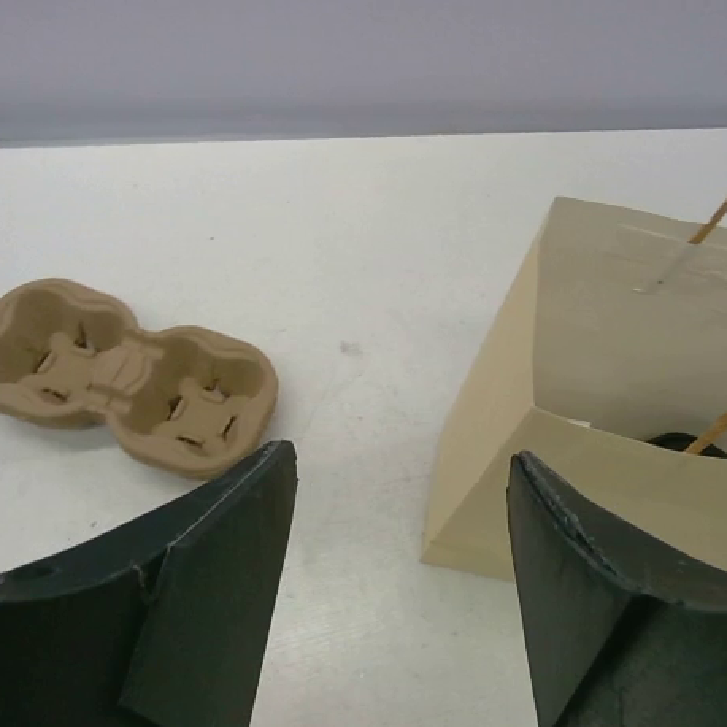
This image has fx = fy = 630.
**Question:** Is the brown pulp tray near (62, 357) leftwards compared to the claw? (Y/N)
**Answer:** Y

**Question:** The brown pulp tray: still ahead of the fingertips after they advance 40 centimetres in the direction they face? (Y/N)
**Answer:** N

